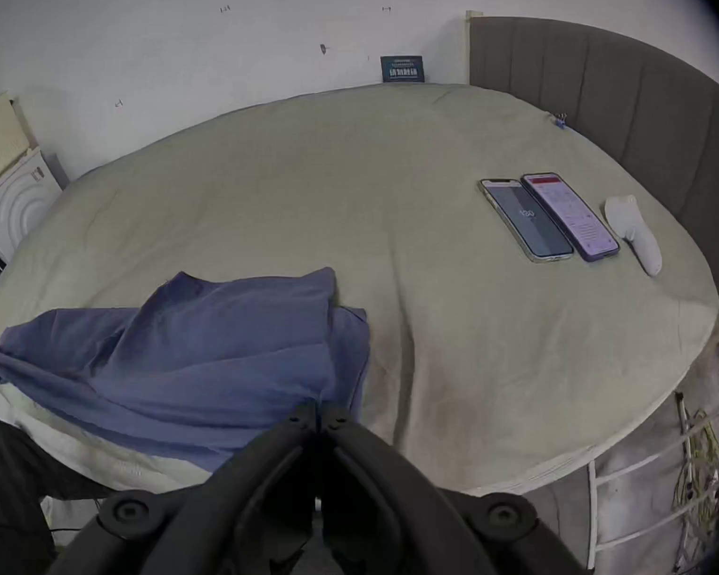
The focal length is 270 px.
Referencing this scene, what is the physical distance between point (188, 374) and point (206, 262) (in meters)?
0.148

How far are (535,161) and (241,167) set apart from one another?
50.4 cm

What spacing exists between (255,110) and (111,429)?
992 mm

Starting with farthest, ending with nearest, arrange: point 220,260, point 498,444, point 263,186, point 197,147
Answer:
point 197,147, point 263,186, point 220,260, point 498,444

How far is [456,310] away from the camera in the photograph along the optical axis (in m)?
0.214

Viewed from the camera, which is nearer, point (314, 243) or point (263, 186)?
point (314, 243)

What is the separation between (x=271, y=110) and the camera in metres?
0.712

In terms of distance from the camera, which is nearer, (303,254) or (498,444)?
(498,444)

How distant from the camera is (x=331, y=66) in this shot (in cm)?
82.9

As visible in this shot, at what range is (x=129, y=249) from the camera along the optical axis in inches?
11.69

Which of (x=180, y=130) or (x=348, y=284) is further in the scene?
(x=180, y=130)

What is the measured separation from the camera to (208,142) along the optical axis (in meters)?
0.571

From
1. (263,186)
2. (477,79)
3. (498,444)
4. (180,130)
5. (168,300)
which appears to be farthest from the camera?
(180,130)

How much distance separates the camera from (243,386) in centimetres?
15.4

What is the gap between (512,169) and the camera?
0.343 m

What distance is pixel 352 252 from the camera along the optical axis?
25.9 centimetres

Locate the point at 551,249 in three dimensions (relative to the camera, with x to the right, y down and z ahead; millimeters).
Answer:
(214, -41, 249)

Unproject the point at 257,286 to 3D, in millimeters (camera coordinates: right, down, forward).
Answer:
(-92, -1, 231)

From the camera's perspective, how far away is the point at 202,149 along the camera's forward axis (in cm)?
53.4

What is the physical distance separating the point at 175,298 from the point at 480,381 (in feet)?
0.901

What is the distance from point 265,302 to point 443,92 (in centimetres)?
85.0

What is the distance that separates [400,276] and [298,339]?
0.107 metres

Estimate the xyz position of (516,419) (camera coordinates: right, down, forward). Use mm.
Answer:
(115, 93, 158)
